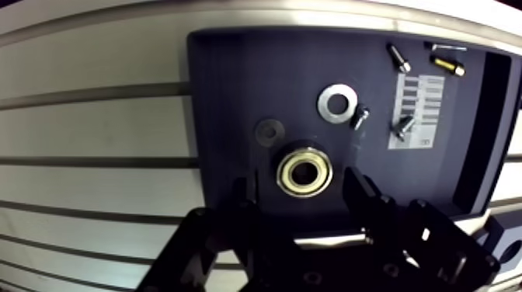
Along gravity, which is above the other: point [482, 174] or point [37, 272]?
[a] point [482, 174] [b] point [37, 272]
a
